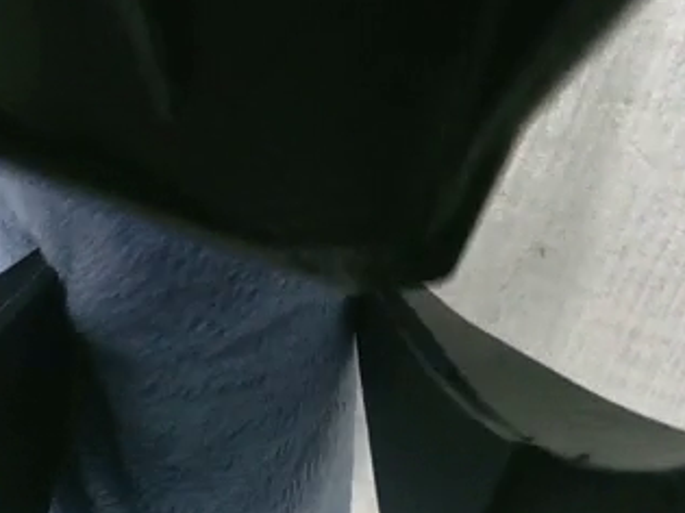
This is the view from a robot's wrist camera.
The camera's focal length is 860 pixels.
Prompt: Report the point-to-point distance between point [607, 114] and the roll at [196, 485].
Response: About 3.7 in.

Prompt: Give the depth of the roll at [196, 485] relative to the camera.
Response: About 5.3 in.

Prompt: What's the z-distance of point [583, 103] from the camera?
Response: About 6.0 in.

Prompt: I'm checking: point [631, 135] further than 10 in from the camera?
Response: No.

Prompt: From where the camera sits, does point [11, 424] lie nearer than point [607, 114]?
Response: Yes.

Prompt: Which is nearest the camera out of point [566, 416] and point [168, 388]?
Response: Point [566, 416].

